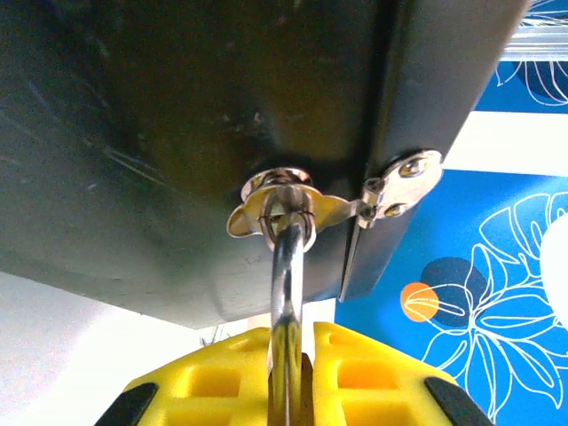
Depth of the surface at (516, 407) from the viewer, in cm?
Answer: 51.1 cm
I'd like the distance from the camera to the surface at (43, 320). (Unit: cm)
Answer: 14.6 cm
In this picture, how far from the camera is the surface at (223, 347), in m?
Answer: 0.077 m
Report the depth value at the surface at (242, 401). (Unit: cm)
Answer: 5.8 cm
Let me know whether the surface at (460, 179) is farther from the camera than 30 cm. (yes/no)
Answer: Yes
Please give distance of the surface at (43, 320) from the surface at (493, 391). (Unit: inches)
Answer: 23.7 in
